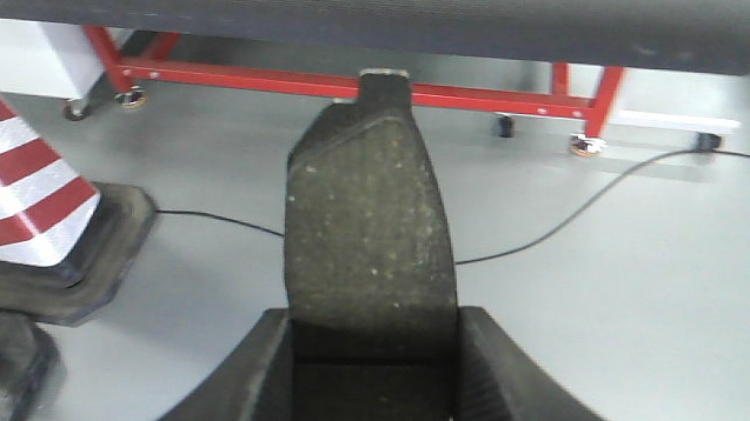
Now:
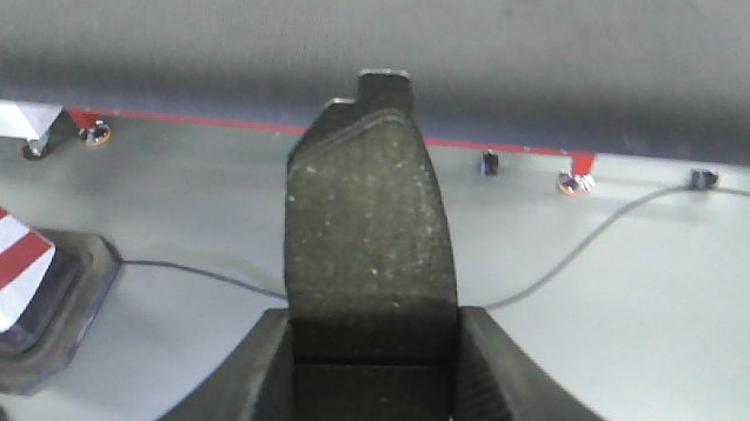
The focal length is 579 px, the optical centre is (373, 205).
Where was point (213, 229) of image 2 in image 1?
[244, 184]
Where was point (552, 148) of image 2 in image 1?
[572, 57]
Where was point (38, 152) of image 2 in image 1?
[78, 113]
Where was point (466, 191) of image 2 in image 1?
[482, 152]
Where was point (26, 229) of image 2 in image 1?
[75, 174]
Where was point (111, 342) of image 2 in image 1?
[151, 282]
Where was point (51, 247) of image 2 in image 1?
[96, 193]
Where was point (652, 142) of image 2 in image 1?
[658, 48]
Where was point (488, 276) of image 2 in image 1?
[502, 228]
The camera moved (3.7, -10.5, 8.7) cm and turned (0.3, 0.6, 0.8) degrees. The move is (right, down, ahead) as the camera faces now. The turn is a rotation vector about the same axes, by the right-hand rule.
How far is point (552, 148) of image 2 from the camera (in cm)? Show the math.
Same point in image 1: (572, 57)
Lens distortion: small
Corrected for the turn = (572, 57) rotated by (-0.3, -0.6, -0.8) degrees = (563, 58)
Shift in y = 58 − 148 = -90 px
Pixels from centre = 58 − 205 = -147 px
Depth = (focal length × move down − pixels from centre × move ahead) ÷ shift = (579 × (-10.5) − (-147) × 8.7) ÷ (-90) = (-6079.5 − (-1278.9)) ÷ (-90) = -4800.6 ÷ (-90) = 53.3 cm
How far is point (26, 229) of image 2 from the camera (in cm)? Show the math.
Same point in image 1: (75, 174)
Lens distortion: small
Corrected for the turn = (75, 174) rotated by (-0.3, -0.6, -0.8) degrees = (67, 181)
Shift in y = 181 − 229 = -48 px
Pixels from centre = 181 − 205 = -24 px
Depth = (focal length × move down − pixels from centre × move ahead) ÷ shift = (579 × (-10.5) − (-24) × 8.7) ÷ (-48) = (-6079.5 − (-208.8)) ÷ (-48) = -5870.7 ÷ (-48) = 122.3 cm
